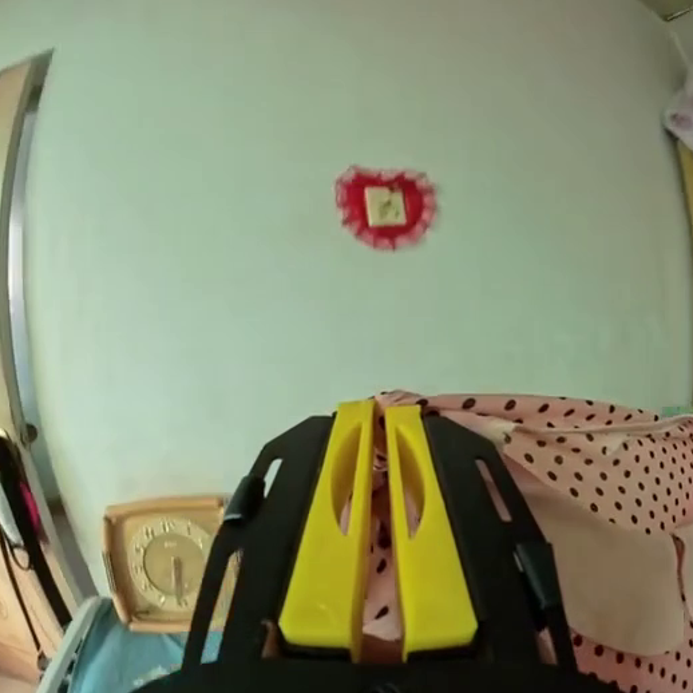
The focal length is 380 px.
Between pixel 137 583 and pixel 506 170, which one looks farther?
pixel 506 170

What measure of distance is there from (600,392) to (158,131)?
1.745m

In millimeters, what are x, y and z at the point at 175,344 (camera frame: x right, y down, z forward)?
(-471, -17, 993)

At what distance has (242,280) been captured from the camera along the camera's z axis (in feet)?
3.346

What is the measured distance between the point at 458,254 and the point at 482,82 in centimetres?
67.1

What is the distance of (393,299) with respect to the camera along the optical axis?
1.088 meters

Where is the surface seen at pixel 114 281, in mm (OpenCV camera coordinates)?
(-650, -202, 956)

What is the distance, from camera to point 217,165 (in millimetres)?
995

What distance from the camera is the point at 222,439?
3.339ft

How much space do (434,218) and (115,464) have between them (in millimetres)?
1195

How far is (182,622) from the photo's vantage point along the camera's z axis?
84.4 centimetres

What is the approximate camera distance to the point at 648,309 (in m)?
1.276

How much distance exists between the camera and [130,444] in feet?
3.184

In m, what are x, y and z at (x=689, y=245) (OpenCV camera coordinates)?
(1.628, -0.580, 1.329)

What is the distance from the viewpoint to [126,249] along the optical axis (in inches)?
37.75

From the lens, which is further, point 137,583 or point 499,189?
point 499,189

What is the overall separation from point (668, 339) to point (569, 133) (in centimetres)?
99.0

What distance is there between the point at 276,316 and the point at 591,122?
4.743 ft

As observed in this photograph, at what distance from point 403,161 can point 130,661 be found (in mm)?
1656

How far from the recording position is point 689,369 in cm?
135.9
